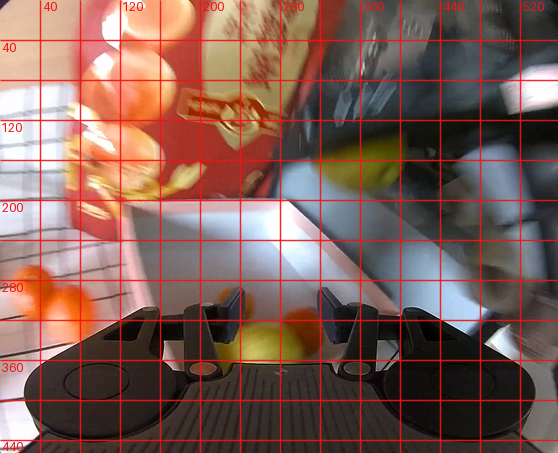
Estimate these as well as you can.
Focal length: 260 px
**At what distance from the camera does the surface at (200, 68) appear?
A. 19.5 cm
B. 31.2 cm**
A.

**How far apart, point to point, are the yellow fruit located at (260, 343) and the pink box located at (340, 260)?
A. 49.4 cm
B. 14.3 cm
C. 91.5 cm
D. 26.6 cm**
B.

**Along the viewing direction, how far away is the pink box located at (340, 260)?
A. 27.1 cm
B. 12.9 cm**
A.

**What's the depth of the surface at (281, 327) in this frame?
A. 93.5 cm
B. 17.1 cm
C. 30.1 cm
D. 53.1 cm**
B.

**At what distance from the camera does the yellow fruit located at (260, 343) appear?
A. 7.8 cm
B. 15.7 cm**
B.

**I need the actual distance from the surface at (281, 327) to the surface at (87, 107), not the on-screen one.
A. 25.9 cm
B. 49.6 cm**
A.

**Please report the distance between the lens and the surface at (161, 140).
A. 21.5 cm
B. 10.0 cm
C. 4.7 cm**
A.

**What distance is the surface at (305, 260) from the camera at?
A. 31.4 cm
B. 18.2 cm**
A.

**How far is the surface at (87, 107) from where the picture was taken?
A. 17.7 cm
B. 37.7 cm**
A.

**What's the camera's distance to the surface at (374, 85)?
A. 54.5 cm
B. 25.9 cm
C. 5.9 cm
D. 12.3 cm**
B.

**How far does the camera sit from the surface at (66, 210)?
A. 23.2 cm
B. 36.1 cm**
A.

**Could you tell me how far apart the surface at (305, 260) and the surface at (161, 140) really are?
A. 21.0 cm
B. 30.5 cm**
A.

